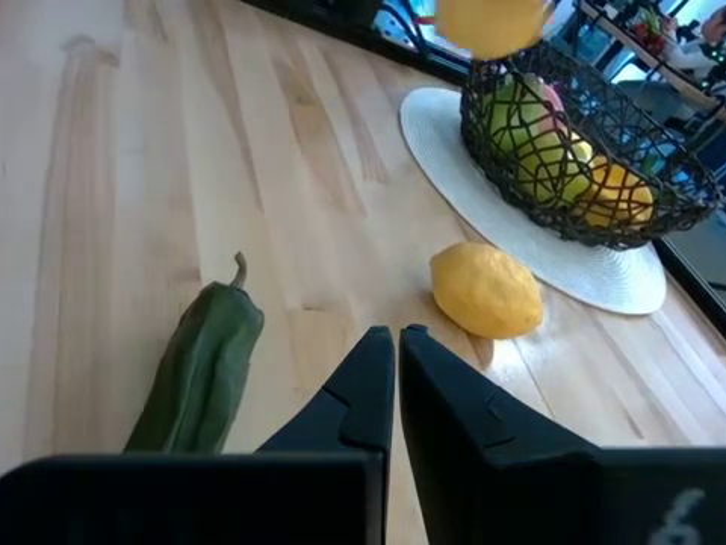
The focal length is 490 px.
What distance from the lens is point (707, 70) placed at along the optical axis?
2.91 m

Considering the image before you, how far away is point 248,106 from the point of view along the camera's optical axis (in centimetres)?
39.2

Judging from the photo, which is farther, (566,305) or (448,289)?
(566,305)

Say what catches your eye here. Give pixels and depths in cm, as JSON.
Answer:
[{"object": "green vegetable", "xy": [194, 377], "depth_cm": 18.4}]

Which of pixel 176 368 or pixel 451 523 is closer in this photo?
pixel 451 523

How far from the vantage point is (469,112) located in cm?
50.6

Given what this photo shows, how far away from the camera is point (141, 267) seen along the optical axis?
24.2cm

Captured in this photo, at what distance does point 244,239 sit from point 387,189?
6.17 inches

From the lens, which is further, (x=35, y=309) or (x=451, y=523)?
(x=35, y=309)

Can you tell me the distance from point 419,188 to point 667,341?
277 mm

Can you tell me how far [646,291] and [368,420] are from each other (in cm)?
53.1

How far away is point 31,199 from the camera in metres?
0.24

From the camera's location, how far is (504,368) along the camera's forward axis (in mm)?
324

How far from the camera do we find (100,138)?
0.945 ft

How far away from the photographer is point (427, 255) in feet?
1.21

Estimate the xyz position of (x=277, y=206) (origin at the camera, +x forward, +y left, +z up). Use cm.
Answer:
(32.4, 5.6, 4.3)

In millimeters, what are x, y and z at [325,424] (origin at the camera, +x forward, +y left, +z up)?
(64, 5, -20)

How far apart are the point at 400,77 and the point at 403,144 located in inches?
6.23
